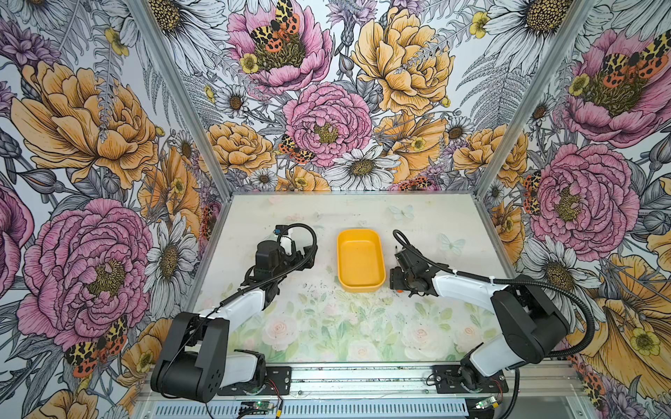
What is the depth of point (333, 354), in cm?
80.4
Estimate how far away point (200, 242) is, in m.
1.056
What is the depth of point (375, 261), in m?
0.997
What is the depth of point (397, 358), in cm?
79.6
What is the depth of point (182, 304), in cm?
93.3
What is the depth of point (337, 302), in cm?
90.7
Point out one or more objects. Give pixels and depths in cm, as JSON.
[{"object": "aluminium front rail", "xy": [346, 380], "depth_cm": 76.9}, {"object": "yellow plastic bin", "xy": [361, 265], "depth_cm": 99.6}]
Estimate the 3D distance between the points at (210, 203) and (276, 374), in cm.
74.1
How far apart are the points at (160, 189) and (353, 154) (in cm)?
69.9
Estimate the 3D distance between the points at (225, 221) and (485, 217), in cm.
115.2
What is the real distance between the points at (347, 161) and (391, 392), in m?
0.841
